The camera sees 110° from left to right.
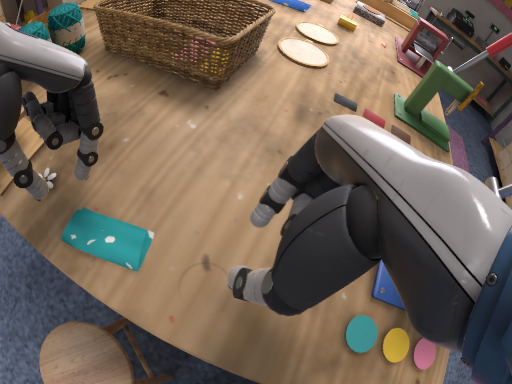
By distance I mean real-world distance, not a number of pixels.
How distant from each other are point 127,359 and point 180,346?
0.444 meters

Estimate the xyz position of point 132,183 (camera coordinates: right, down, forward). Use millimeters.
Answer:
(-183, -13, 366)

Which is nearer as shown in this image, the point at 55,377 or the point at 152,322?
the point at 152,322

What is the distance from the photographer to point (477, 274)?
0.175 ft

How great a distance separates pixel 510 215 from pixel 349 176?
0.238 feet

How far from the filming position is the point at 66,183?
0.339m

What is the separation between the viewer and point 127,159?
383mm

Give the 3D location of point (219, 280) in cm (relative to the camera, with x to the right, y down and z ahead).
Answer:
(-4.7, 11.4, 32.8)

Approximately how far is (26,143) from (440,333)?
551 mm

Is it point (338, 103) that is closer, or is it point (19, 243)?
point (338, 103)

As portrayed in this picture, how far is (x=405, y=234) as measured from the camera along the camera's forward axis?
7.6cm

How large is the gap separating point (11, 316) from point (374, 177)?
59.12 inches

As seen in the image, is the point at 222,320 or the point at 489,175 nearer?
the point at 222,320

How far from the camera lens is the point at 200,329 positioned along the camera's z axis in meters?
0.292

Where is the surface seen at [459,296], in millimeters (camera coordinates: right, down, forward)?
(58, 30, 56)

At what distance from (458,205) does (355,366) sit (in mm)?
346

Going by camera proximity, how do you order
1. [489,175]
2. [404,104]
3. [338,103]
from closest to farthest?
[338,103] < [404,104] < [489,175]

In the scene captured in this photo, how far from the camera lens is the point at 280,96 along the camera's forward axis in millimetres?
534

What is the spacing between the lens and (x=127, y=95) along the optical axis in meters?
0.449

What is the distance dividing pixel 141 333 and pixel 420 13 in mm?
4686

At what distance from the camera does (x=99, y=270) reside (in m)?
0.295

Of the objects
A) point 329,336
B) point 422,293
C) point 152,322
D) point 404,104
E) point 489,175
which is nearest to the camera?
point 422,293

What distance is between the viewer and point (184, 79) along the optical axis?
501 mm
